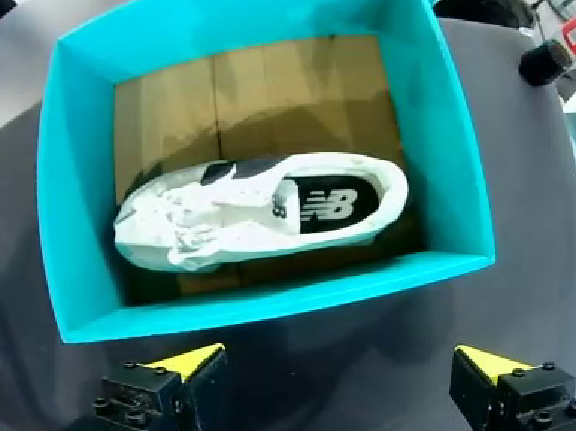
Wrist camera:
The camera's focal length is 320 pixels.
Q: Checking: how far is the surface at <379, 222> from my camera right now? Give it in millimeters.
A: 240 millimeters, roughly.
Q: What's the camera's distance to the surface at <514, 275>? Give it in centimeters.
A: Somewhere near 33.5 centimeters.
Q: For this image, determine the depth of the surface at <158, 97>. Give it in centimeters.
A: The surface at <158, 97> sits about 35.7 centimeters away.
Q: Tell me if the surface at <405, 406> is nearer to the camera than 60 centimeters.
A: Yes
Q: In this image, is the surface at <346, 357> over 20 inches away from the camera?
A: No
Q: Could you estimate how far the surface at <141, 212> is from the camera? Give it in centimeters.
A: Somewhere near 27.7 centimeters.
